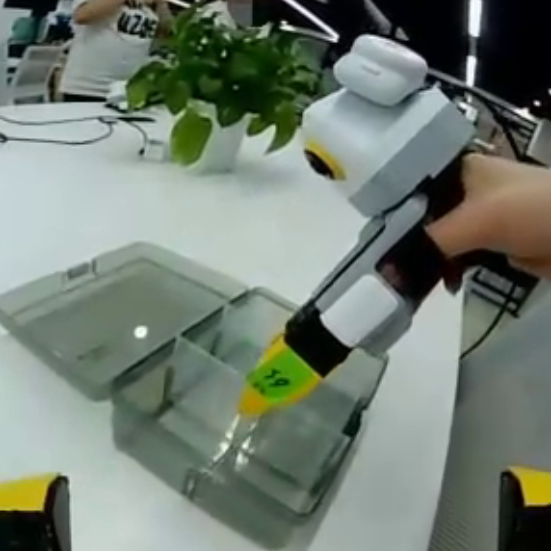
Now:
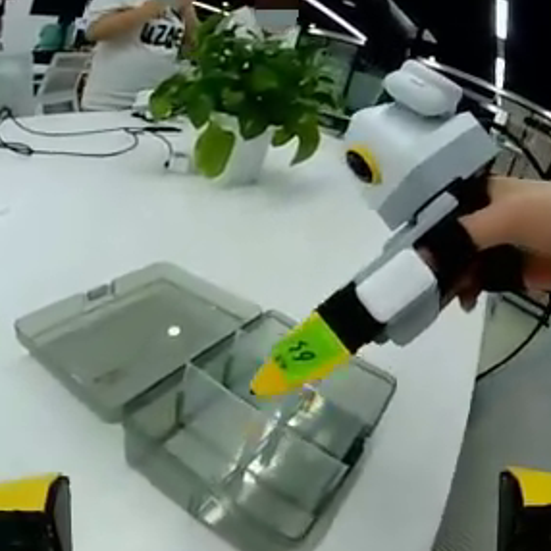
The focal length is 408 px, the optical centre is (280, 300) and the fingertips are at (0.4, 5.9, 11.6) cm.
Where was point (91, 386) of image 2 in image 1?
[75, 363]
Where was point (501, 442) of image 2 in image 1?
[491, 422]
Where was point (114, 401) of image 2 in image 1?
[100, 378]
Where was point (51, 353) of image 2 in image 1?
[31, 331]
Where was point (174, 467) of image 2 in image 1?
[168, 443]
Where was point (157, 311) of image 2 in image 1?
[139, 289]
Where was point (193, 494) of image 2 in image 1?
[188, 473]
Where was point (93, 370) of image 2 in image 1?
[76, 348]
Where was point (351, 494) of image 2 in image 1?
[349, 472]
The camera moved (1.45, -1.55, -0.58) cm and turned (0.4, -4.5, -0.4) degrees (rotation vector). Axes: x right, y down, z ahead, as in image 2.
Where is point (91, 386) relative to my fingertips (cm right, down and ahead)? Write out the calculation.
Match in image 1: (75, 363)
Lens distortion: too large to triangulate
Depth ≈ 22.6 cm
Right of the camera ≈ -11.5 cm
Down from the camera ≈ 5.2 cm
From the fingertips = (right, down, depth) − fingertips = (-11.5, 5.2, 22.6) − (0.4, 5.9, 11.6) = (-11.9, -0.7, 11.0) cm
Between the fingers? no
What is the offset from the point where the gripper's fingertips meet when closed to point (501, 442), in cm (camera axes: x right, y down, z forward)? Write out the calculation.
Match in image 1: (491, 422)
Lens distortion: too large to triangulate
Depth ≈ 29.5 cm
Right of the camera ≈ 18.8 cm
Down from the camera ≈ 12.0 cm
From the fingertips = (right, down, depth) − fingertips = (18.8, 12.0, 29.5) − (0.4, 5.9, 11.6) = (18.4, 6.1, 17.9) cm
Between the fingers? no
